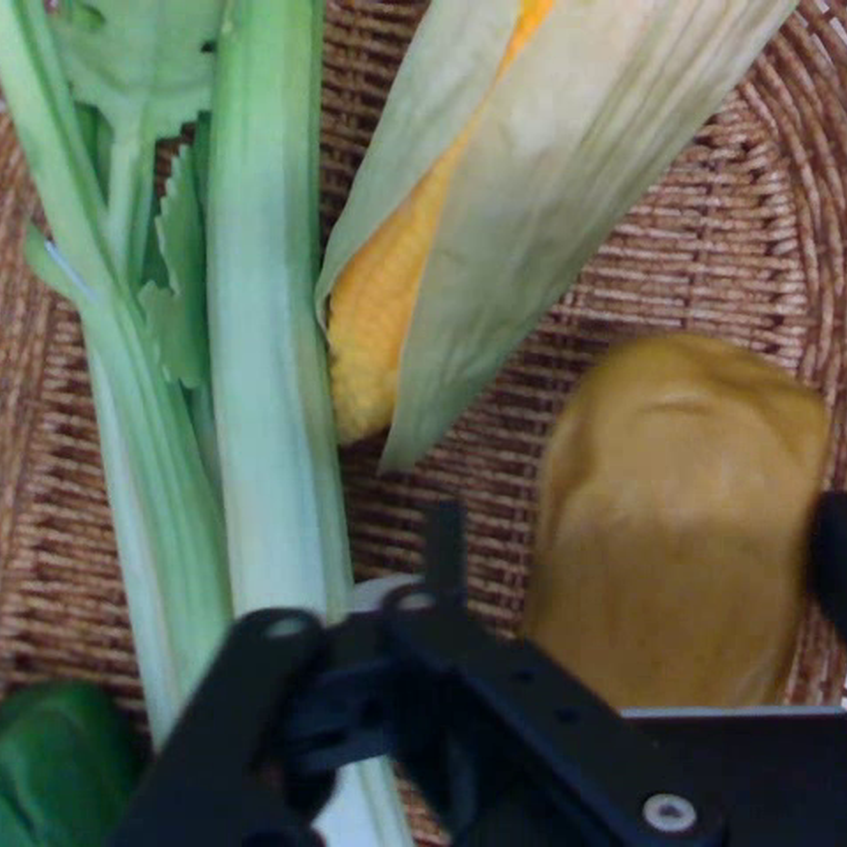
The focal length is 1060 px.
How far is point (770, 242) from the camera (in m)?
0.238
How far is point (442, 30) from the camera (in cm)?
16.6
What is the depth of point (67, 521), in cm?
24.3
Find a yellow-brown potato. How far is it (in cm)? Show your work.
Position in the image: (685, 459)
Endpoints: (540, 503), (804, 545)
Span in pixels = √((804 - 540)² + (545 - 503)²) = 267 px
True span ≈ 4.5 cm
Depth = focal length · true span / span in pixels = 1060 · 4.5 / 267 = 17.9 cm
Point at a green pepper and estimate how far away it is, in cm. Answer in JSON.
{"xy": [37, 775], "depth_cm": 19.9}
